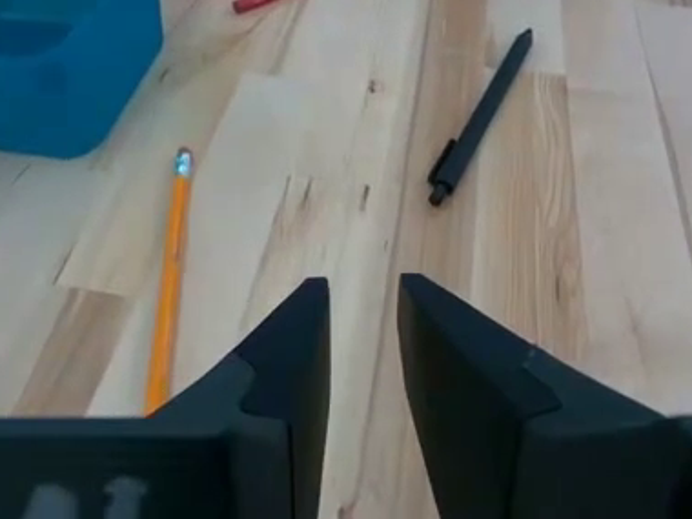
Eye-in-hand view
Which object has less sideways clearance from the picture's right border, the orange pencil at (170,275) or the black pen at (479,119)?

the black pen

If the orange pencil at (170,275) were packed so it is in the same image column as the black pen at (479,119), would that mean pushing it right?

yes

